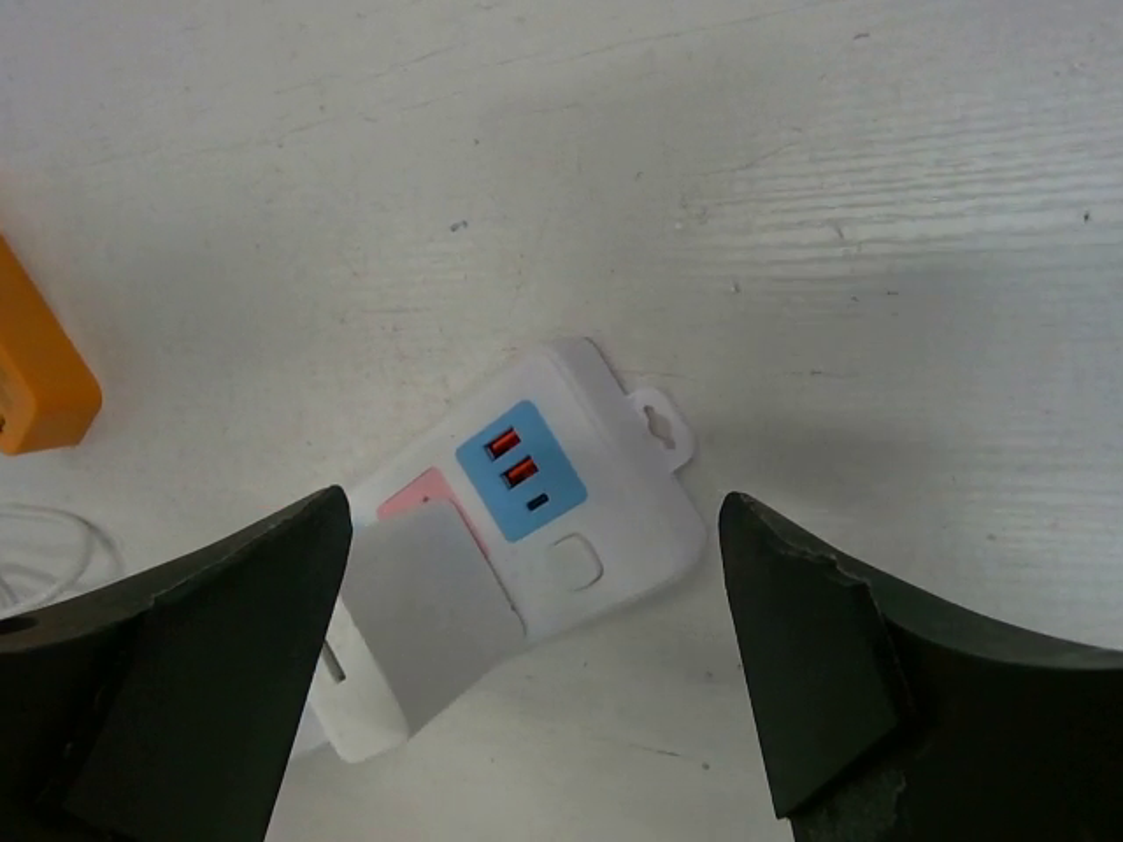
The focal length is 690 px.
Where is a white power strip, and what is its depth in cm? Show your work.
Position in the image: (536, 513)
Opposite edges: (421, 437), (541, 639)
Size in the image = sqrt((541 - 421)^2 + (639 - 437)^2) = 235 px
True size: about 7.4 cm
Depth = focal length * true size / size in the image = 690 * 7.4 / 235 = 21.7 cm
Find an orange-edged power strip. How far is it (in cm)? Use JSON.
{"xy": [48, 390], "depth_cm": 32.2}
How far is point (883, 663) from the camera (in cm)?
7.5
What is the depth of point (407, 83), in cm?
23.0
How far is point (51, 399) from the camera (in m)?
0.323
